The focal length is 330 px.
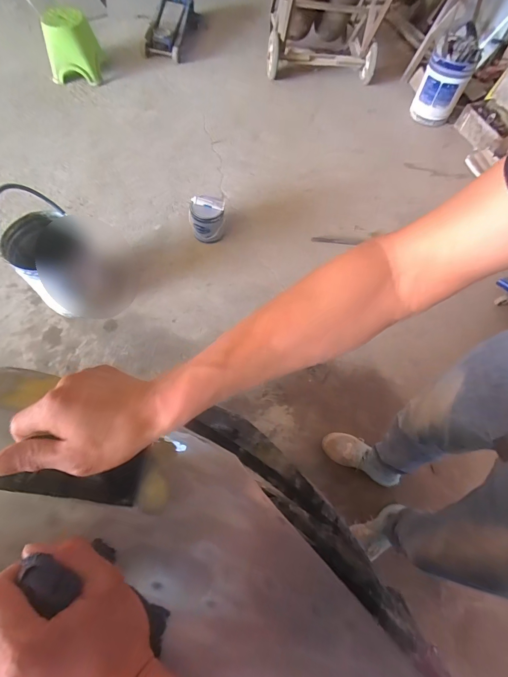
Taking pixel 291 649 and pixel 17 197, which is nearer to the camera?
pixel 291 649

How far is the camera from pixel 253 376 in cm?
30.3

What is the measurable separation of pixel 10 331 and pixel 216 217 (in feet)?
3.430

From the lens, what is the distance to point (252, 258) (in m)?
1.707

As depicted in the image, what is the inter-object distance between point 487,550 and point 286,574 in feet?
1.579

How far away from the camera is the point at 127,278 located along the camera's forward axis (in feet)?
5.007

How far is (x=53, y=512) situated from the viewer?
0.961 ft

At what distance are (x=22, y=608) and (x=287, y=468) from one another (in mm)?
569

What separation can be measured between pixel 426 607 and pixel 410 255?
1339 millimetres

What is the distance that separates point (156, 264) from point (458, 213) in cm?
148.7

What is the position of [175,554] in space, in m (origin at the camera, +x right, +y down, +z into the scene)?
(-0.069, 0.188, 0.290)

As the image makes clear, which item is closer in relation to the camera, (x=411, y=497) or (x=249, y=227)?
(x=411, y=497)

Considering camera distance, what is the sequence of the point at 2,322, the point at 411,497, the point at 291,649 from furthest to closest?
the point at 2,322 > the point at 411,497 > the point at 291,649

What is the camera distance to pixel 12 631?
187 mm

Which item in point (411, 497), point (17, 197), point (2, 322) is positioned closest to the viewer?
point (411, 497)

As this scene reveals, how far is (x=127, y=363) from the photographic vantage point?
1464 mm

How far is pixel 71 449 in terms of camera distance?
269 mm

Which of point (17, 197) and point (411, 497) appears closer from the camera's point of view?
point (411, 497)

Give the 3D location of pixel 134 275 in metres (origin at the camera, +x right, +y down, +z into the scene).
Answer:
(-0.550, -0.290, 1.536)

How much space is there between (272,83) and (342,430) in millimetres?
2293

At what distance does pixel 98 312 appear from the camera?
1539 millimetres

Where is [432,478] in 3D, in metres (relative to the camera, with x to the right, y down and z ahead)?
(0.722, 0.567, 1.350)

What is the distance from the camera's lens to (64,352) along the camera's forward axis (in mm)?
1435
